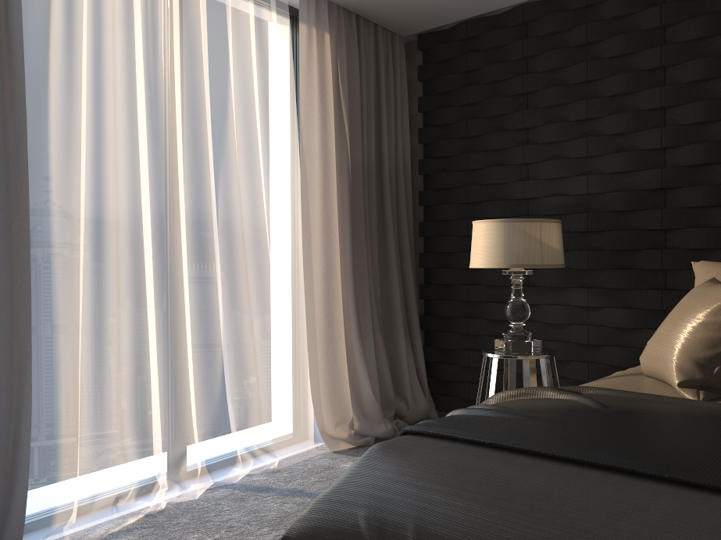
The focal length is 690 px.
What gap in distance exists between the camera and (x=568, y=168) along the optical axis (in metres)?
3.60

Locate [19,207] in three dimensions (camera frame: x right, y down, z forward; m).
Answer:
(-1.17, -0.22, 2.50)

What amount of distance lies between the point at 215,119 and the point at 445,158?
153cm

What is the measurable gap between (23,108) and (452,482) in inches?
78.4

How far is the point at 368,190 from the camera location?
13.6 feet

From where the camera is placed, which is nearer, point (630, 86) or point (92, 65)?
point (92, 65)

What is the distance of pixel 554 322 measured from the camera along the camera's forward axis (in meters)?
3.67

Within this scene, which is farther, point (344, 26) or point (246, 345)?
point (344, 26)

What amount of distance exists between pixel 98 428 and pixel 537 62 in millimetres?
2846

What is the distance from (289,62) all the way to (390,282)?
4.56 feet

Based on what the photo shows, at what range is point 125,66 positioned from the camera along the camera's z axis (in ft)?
9.51

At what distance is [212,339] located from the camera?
3.23 meters

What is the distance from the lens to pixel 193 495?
314 centimetres

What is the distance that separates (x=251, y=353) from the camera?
3428 millimetres

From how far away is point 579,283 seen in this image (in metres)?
3.59

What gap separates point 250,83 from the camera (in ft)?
11.2

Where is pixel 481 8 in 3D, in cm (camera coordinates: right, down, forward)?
(70, -151, 391)

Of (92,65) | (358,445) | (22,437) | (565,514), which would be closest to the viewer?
(565,514)

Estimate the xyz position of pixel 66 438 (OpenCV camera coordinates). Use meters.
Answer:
(-1.08, 0.63, 2.69)

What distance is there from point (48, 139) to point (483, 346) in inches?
98.9

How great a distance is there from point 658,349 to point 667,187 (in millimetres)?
1298

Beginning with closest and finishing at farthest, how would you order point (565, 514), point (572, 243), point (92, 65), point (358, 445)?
point (565, 514), point (92, 65), point (572, 243), point (358, 445)

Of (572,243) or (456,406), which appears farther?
(456,406)
